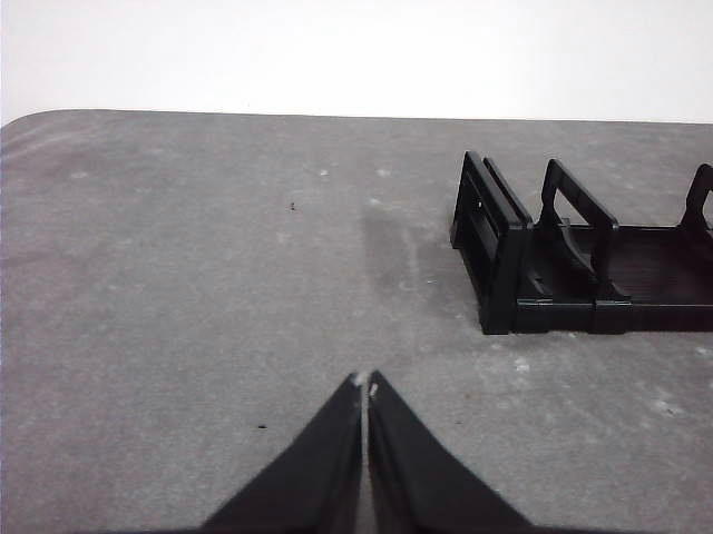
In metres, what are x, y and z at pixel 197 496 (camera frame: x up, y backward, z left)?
(-0.100, -0.221, 0.072)

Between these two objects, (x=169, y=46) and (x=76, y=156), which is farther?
(x=169, y=46)

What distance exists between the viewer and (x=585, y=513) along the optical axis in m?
0.223

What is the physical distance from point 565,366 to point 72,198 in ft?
1.411

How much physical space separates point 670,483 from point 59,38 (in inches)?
30.13

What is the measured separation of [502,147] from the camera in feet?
2.041

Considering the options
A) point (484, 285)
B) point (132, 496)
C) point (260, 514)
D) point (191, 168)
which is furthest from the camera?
point (191, 168)

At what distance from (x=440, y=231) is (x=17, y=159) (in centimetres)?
44.5

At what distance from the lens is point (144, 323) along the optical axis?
0.317 metres

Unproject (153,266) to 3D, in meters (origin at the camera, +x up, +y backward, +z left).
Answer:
(0.001, -0.370, 0.154)

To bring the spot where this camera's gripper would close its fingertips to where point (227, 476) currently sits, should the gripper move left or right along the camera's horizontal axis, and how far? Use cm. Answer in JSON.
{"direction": "left", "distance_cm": 6.3}

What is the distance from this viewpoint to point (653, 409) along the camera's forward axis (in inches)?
10.84

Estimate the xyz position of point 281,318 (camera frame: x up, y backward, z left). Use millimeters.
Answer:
(-33, -326, 54)

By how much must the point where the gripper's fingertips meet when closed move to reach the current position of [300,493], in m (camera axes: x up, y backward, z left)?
(-0.004, 0.049, 0.010)

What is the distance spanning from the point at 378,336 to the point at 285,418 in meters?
0.082

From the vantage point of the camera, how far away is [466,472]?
8.0cm

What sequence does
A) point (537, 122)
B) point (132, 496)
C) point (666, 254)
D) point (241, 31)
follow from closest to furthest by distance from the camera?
1. point (132, 496)
2. point (666, 254)
3. point (241, 31)
4. point (537, 122)

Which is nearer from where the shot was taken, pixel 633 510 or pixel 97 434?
pixel 633 510

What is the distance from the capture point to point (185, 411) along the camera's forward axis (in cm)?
26.0

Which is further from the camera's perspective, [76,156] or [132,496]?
[76,156]

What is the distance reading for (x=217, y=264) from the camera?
1.235 ft

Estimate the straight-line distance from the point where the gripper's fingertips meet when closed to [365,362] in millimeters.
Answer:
174

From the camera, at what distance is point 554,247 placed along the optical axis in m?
0.392

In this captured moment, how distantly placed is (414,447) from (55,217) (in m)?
0.439

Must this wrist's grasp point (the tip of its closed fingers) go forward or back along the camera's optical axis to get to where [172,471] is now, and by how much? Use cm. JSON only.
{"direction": "forward", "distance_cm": 10.8}

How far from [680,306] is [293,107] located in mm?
537

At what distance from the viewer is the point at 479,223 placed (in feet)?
1.169
